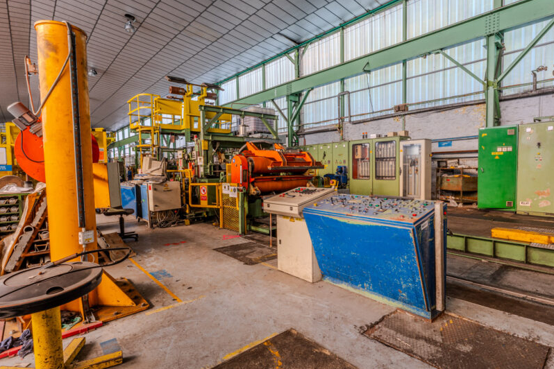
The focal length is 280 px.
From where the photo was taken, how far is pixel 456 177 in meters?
7.73

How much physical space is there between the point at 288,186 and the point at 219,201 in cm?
180

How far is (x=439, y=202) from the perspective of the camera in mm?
2713

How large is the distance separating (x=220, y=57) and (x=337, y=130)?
572 centimetres

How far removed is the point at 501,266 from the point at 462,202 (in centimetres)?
429

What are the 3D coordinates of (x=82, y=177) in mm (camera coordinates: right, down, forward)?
(-1742, -58, 2582)

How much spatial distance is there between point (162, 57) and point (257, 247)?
384 inches

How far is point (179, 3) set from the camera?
26.1 feet

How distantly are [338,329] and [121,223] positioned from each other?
199 inches

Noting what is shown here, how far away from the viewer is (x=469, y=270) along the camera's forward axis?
3.75m

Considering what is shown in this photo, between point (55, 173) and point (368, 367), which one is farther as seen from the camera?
point (55, 173)

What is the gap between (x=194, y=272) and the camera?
161 inches

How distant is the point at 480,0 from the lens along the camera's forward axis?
719 cm

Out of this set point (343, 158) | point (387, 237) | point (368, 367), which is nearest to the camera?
point (368, 367)

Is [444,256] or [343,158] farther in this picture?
[343,158]

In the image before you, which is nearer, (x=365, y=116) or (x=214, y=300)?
(x=214, y=300)

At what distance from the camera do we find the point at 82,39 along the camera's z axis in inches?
106

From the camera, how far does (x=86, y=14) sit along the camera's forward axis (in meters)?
8.39

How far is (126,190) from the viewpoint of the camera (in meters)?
8.34

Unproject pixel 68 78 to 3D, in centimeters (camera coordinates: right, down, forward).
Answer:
(-183, -94, 254)

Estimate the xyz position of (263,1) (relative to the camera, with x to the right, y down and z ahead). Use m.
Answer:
(-0.37, -5.22, 8.10)

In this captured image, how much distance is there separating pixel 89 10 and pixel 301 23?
6316mm

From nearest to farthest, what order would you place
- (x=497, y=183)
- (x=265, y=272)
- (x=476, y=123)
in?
(x=265, y=272) → (x=497, y=183) → (x=476, y=123)
